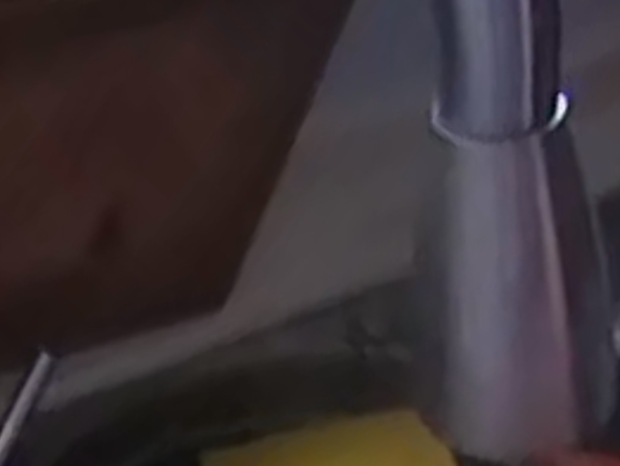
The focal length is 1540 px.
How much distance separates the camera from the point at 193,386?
77.3cm

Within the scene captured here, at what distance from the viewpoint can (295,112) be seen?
2.073 ft

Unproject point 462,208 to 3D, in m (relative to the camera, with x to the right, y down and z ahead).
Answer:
(0.036, -0.006, 0.387)

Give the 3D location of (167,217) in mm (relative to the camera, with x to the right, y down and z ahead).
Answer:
(-61, -7, 656)

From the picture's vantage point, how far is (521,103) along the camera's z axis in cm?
36.5

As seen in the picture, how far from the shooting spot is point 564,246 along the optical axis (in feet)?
1.287

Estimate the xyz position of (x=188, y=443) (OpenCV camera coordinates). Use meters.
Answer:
(-0.061, 0.107, 0.776)

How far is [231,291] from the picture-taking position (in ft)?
2.402

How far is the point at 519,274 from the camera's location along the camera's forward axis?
1.294ft

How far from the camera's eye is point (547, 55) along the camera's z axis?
1.176ft

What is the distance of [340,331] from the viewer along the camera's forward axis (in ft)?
2.485

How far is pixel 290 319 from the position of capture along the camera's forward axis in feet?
2.485
